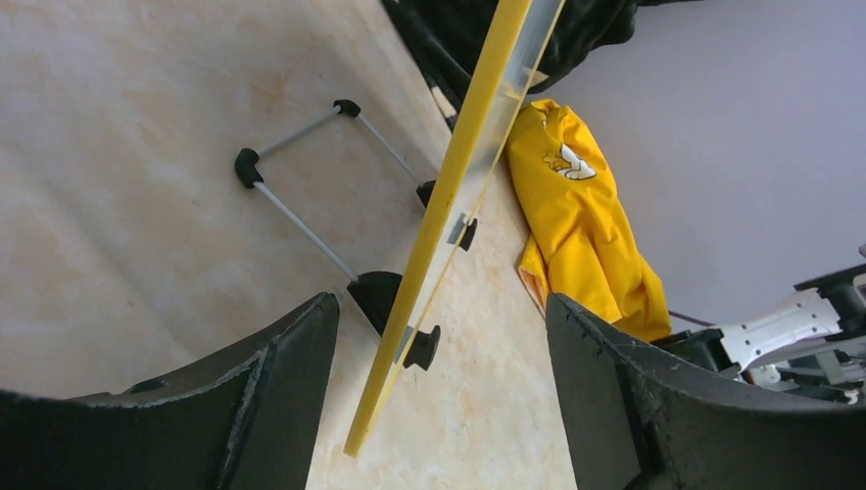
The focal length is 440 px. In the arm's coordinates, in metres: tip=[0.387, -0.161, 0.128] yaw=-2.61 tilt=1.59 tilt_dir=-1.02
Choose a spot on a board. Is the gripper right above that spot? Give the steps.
Board: at (507, 65)
Going straight down, the gripper lands at: (417, 314)
Gap right in the image ≈ -0.046 m (measured parallel to the ground, though from here the point appears right of the landing spot)
Gap up in the image ≈ 0.012 m
Image right, in the arm's axes = (cos(yaw), sin(yaw)) = (cos(-2.61), sin(-2.61)) = (-0.862, -0.507)
Image up, in the arm's axes = (-sin(yaw), cos(yaw)) = (0.507, -0.862)
Move = gap right × image right + gap up × image up = -0.046 × (-0.862, -0.507) + 0.012 × (0.507, -0.862) = (0.046, 0.013) m
New position = tip + move = (0.387, -0.161) + (0.046, 0.013) = (0.433, -0.148) m
Length of the move = √(0.046² + 0.013²) = 0.048 m
Lined up (within 0.02 m)? 0.048 ≥ 0.02, so no
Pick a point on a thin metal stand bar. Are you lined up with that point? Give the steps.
Thin metal stand bar: at (323, 245)
Going straight down, the gripper lands at: (417, 314)
Gap right in the image ≈ 0.012 m (measured parallel to the ground, though from here the point appears left of the landing spot)
Gap up in the image ≈ 0.102 m
Image right, in the arm's axes = (cos(yaw), sin(yaw)) = (cos(-2.61), sin(-2.61)) = (-0.862, -0.507)
Image up, in the arm's axes = (-sin(yaw), cos(yaw)) = (0.507, -0.862)
Move = gap right × image right + gap up × image up = 0.012 × (-0.862, -0.507) + 0.102 × (0.507, -0.862) = (0.041, -0.094) m
New position = tip + move = (0.387, -0.161) + (0.041, -0.094) = (0.428, -0.255) m
Length of the move = √(0.041² + (-0.094)²) = 0.103 m
Lined up (within 0.02 m)? 0.103 ≥ 0.02, so no
